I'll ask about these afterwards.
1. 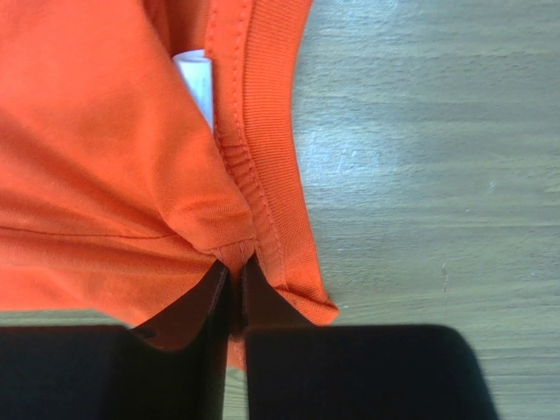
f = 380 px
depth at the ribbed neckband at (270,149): 14 cm
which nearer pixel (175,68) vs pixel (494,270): pixel (175,68)
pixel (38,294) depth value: 16 cm
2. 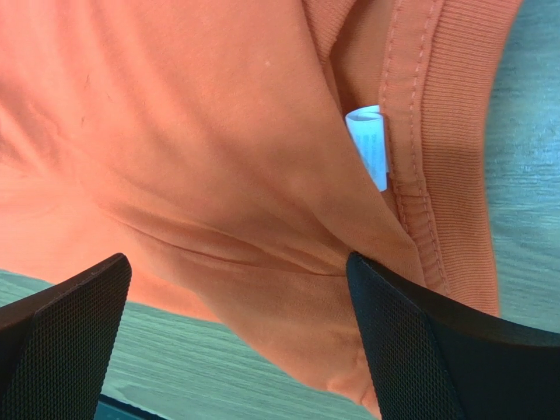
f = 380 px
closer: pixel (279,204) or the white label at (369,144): the white label at (369,144)
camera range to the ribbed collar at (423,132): 12 cm
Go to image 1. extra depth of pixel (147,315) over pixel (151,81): 4 cm
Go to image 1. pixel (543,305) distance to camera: 19 cm
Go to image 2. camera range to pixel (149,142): 16 cm
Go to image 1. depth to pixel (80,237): 14 cm
